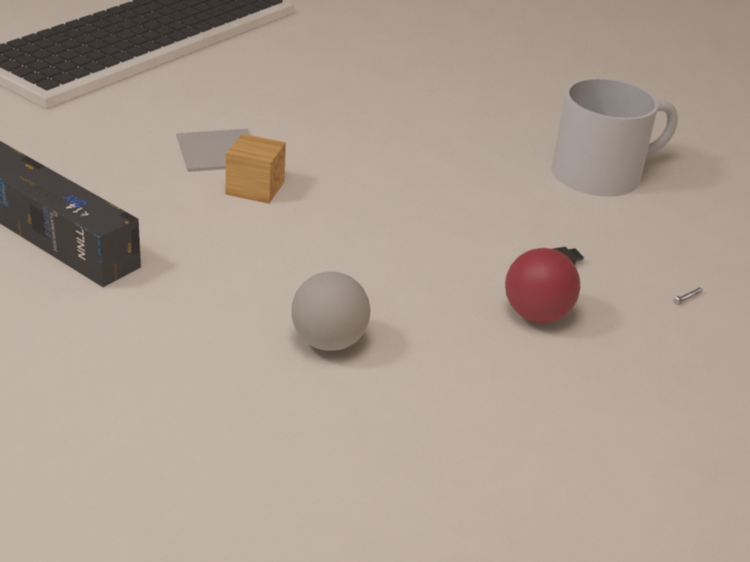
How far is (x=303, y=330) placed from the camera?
795mm

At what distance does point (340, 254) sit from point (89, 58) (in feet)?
1.322

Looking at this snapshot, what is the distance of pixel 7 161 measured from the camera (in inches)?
35.92

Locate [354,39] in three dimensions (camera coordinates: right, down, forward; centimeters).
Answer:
(-2.4, -27.4, 128.1)

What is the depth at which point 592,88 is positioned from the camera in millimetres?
1057

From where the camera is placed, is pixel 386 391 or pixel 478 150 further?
pixel 478 150

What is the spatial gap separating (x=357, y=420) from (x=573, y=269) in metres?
0.206

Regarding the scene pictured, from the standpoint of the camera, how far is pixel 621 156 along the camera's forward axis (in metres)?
1.011

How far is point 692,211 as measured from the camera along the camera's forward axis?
102.4 cm

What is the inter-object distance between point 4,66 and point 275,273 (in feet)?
1.367

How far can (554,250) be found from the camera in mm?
851

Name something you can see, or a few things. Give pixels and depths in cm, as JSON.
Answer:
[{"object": "keyboard", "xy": [123, 44], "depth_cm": 118.2}, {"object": "cube", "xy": [255, 168], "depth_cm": 96.2}]

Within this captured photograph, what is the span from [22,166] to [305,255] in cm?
23.7

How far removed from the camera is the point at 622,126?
0.993m

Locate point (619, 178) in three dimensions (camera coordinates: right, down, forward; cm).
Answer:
(22.1, -9.3, 102.4)

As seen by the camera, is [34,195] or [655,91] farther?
[655,91]

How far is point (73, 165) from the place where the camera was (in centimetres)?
100.6

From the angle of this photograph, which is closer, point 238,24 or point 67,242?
point 67,242
